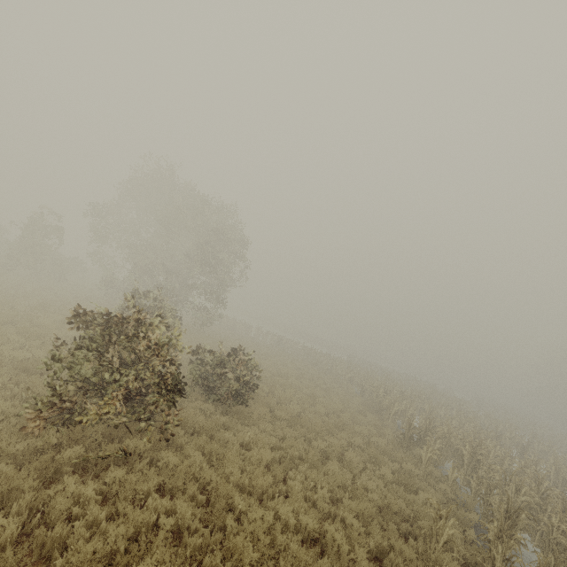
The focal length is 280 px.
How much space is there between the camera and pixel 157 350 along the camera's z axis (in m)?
6.53

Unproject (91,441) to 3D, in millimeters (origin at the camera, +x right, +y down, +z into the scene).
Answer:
(-4691, 3868, 6934)

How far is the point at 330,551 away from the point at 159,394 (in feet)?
16.4

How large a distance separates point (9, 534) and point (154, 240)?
2916 centimetres

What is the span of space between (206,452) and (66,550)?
349 centimetres

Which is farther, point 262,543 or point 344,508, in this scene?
point 344,508

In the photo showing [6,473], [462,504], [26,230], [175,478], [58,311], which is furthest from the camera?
[26,230]

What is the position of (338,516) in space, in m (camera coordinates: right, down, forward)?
(1.40, 5.89, 7.15)

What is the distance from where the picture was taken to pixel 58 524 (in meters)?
4.58

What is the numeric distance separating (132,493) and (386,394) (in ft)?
59.3

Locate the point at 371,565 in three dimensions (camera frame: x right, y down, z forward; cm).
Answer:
(183, 587, 590)

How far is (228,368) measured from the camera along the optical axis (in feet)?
37.1

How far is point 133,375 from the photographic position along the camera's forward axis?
644 centimetres

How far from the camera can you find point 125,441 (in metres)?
7.03

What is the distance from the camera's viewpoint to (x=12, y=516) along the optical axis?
4.54 meters

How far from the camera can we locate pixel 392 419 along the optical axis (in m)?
16.8

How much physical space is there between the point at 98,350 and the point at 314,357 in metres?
26.9

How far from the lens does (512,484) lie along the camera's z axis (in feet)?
32.5

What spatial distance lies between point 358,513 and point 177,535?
197 inches

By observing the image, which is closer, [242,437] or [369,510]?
[369,510]

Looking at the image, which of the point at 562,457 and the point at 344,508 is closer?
the point at 344,508

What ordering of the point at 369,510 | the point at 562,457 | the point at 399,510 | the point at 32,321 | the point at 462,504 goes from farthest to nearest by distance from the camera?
the point at 562,457, the point at 32,321, the point at 462,504, the point at 399,510, the point at 369,510
